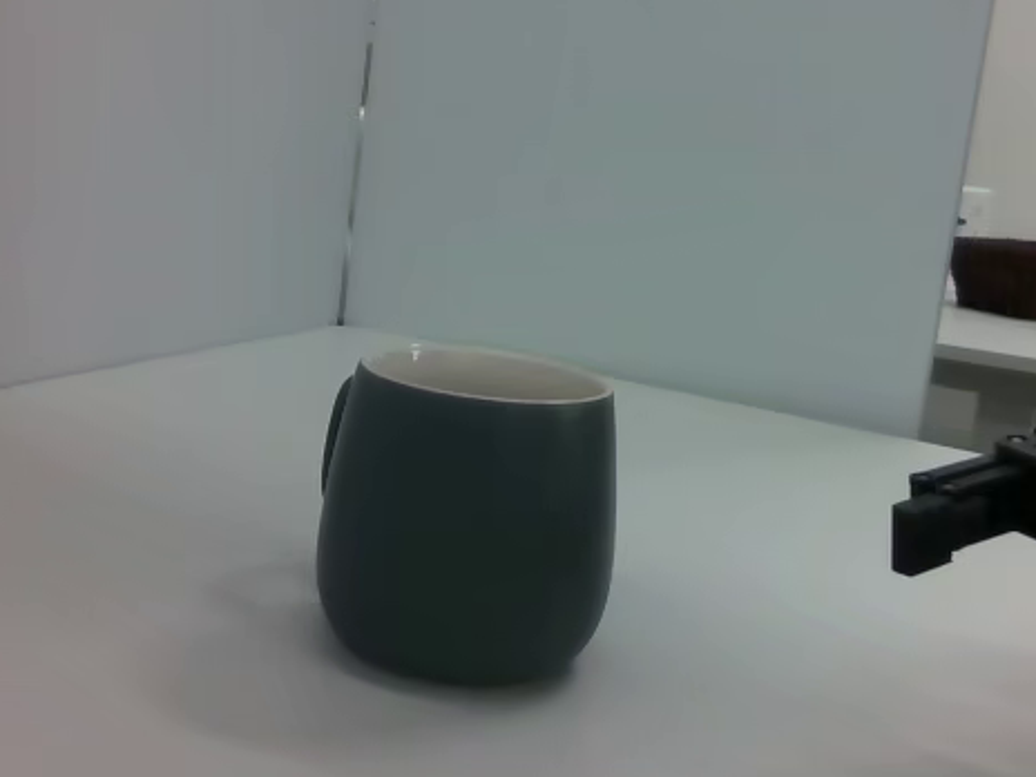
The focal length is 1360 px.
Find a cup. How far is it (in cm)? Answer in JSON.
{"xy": [467, 461], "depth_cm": 40.0}
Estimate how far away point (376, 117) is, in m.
1.010
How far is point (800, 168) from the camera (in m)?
0.879
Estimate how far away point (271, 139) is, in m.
0.888
